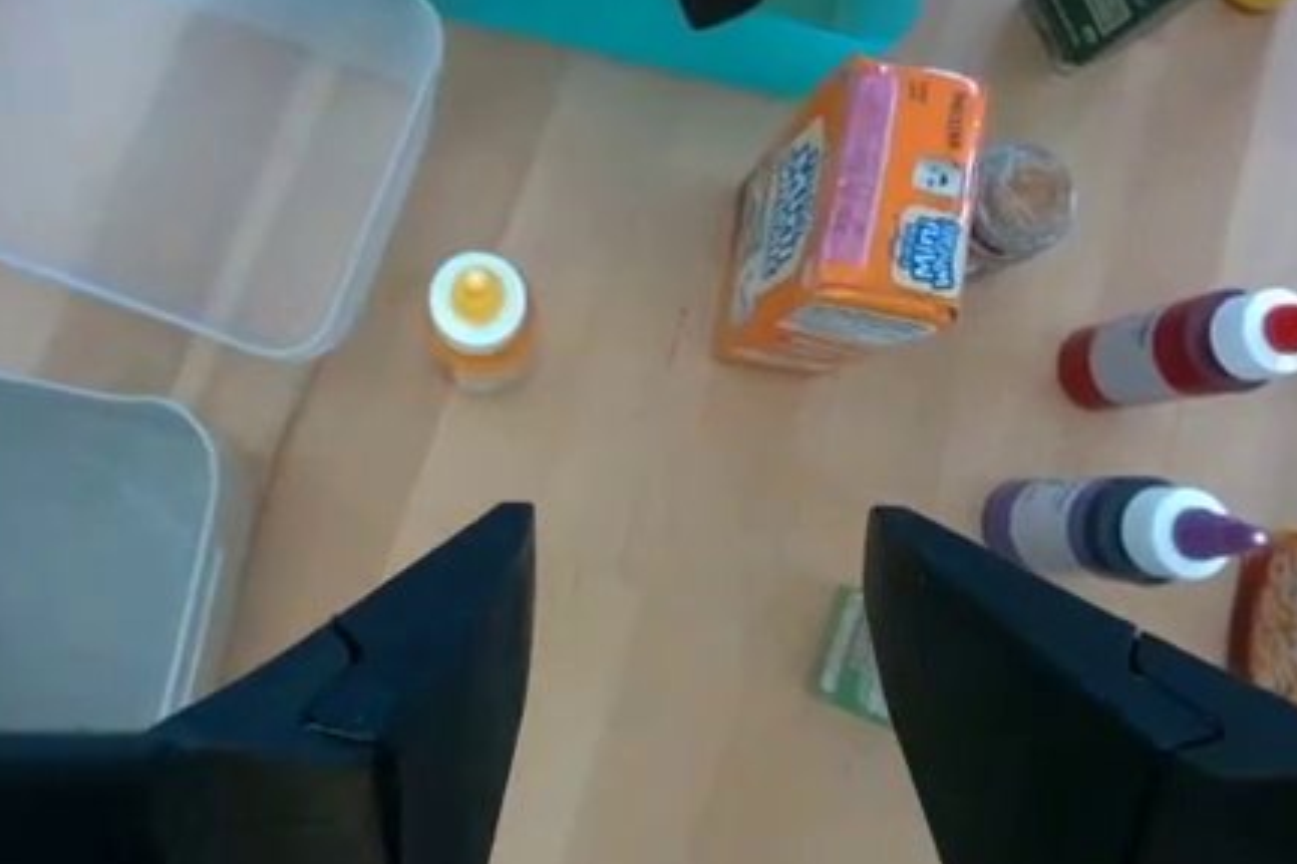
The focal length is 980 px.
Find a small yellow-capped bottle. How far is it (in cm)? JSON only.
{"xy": [473, 305], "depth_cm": 26.5}
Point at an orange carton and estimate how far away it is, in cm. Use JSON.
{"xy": [856, 206], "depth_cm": 25.7}
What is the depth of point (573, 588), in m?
0.359
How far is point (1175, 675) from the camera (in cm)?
6.7
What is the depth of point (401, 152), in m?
0.313
